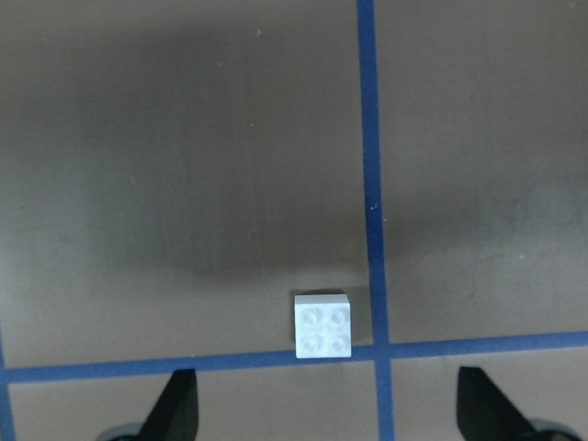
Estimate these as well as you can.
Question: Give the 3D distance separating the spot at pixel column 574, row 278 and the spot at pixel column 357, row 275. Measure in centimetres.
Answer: ~13.5 cm

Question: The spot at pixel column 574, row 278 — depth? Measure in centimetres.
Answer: ~26.4 cm

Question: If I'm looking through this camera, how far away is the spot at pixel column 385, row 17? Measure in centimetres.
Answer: ~24.5 cm

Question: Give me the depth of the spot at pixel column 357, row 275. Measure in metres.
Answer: ~0.263 m

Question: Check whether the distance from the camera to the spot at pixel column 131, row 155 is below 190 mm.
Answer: nope

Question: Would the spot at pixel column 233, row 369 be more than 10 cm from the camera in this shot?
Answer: yep

